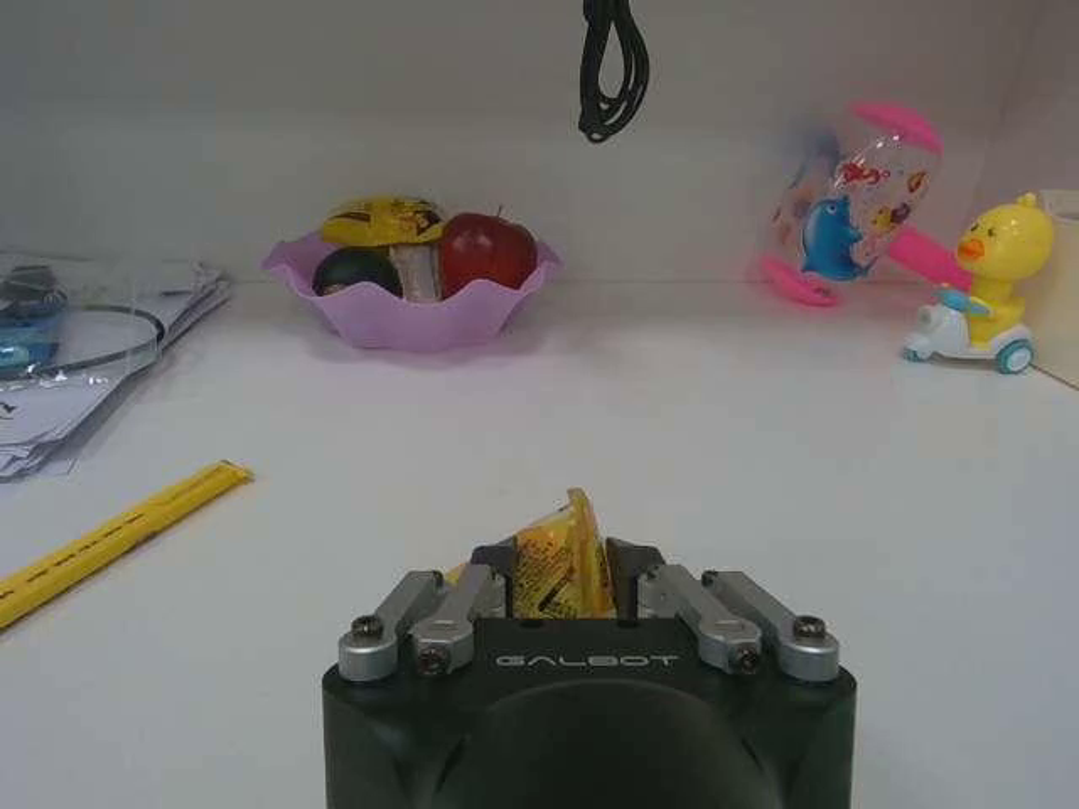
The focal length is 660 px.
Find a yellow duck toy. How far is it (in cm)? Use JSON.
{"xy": [1005, 245], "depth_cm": 44.8}
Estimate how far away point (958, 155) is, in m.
0.630
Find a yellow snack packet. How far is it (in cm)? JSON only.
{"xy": [376, 219], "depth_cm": 49.9}
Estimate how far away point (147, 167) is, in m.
0.546
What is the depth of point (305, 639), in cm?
23.9
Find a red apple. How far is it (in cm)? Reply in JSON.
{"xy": [481, 245], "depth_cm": 47.8}
